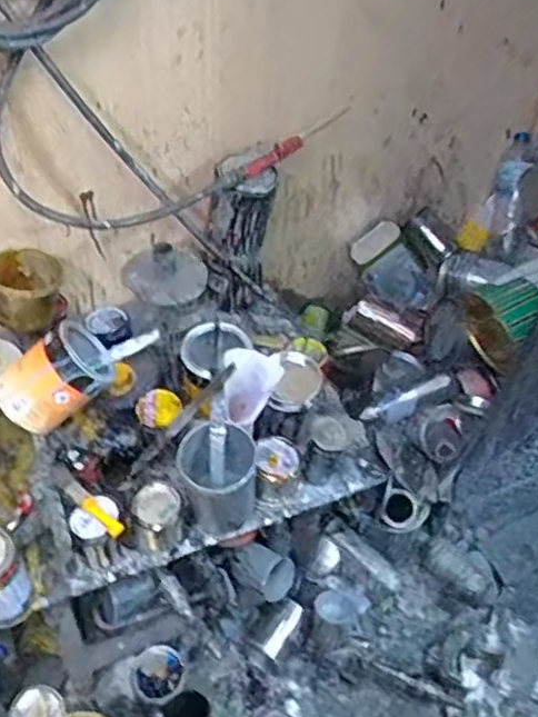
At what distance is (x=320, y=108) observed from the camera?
126.6cm

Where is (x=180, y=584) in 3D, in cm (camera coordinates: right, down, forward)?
(-15.9, 40.5, 128.1)

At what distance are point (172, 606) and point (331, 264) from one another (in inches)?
28.95

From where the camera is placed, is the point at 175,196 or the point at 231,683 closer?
the point at 175,196

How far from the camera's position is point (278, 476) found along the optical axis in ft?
3.341

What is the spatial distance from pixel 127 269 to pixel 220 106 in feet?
1.177

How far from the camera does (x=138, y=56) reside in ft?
3.224

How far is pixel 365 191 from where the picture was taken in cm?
141.5

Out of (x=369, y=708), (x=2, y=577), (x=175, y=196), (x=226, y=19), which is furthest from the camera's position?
(x=369, y=708)

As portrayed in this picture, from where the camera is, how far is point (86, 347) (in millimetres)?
1036

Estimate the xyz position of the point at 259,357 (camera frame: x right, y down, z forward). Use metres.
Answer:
(-0.014, -0.002, 1.049)

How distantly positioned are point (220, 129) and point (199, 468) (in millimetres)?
555

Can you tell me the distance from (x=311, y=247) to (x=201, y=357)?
1.460 feet

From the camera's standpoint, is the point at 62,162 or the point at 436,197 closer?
the point at 62,162

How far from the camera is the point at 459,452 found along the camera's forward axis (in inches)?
57.88

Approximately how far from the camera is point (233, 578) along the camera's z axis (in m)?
1.289

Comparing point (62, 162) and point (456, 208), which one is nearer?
point (62, 162)

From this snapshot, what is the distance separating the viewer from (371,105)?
1.239 metres

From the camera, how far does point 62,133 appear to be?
1036mm

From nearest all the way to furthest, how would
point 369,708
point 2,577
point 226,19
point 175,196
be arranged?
1. point 2,577
2. point 226,19
3. point 175,196
4. point 369,708

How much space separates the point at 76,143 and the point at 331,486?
657 millimetres

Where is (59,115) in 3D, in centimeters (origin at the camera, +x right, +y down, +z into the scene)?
(-30.9, -35.9, 101.3)

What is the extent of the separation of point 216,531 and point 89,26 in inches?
28.45
